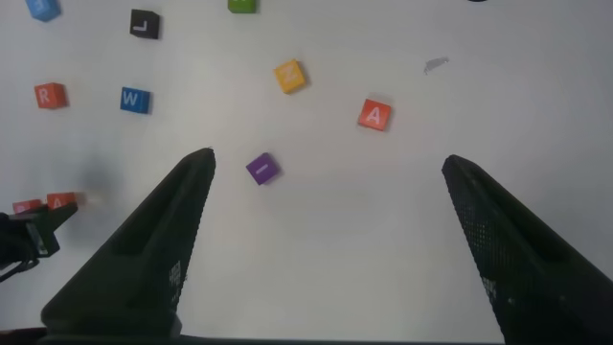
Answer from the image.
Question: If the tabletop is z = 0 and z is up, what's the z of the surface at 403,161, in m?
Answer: 0.000

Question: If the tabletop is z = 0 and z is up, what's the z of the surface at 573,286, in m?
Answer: 0.310

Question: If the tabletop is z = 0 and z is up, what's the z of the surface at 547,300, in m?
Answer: 0.309

